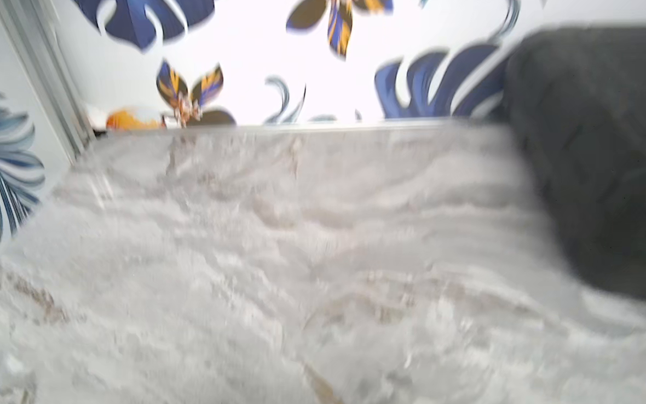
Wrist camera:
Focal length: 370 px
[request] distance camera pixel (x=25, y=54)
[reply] 36.0 cm.
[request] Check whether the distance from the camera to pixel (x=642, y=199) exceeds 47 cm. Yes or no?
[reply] No.
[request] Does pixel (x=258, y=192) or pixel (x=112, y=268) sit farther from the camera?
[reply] Pixel (x=258, y=192).
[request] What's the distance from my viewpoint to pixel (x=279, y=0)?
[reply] 40.1 cm.
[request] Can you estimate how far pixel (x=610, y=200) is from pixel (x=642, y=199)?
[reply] 1.9 cm.
